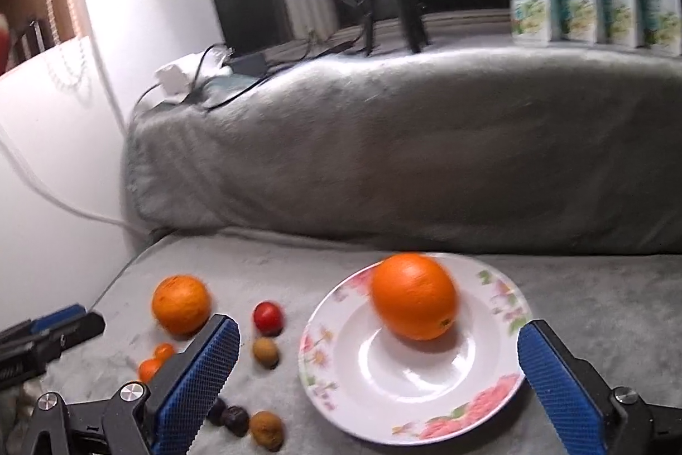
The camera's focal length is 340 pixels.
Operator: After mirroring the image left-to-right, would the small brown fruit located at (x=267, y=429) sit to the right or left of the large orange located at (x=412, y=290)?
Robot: right
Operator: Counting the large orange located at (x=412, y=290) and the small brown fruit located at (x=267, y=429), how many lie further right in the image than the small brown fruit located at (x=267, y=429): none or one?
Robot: one
